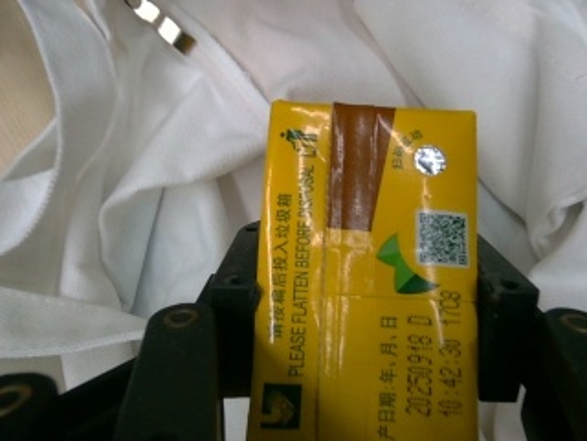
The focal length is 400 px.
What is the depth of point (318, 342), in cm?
7.2
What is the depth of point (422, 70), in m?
0.175
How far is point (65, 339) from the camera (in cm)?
13.1
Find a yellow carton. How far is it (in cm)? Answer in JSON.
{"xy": [365, 351], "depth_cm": 7.1}
